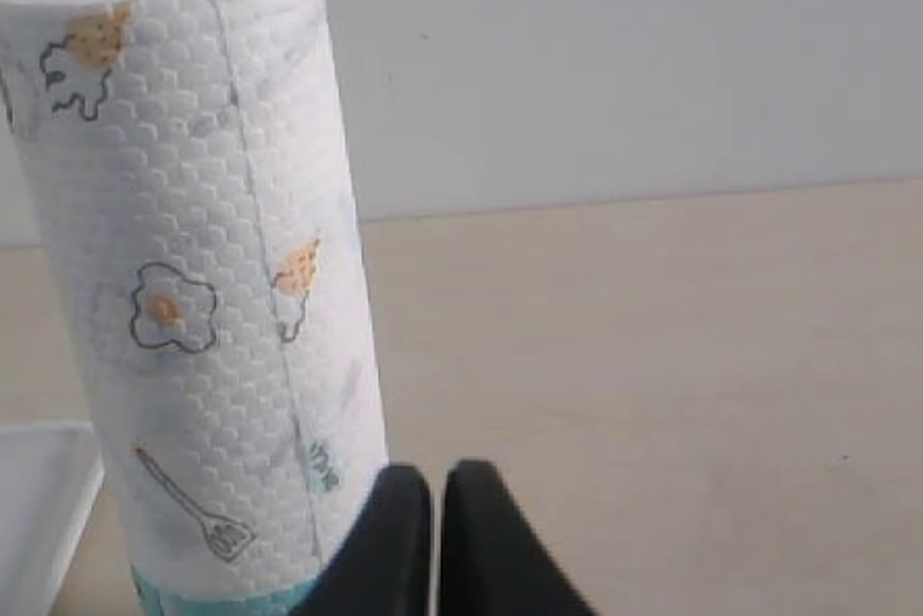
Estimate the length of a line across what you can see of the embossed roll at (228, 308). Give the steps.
Physical size ≈ 7.5 cm
Edge pixels: (76, 346), (362, 275)
Apparent size = sqrt((362 - 76)^2 + (346 - 275)^2) = 295 px
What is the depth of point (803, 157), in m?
0.696
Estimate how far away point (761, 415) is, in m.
0.478
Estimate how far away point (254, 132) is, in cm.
23.5
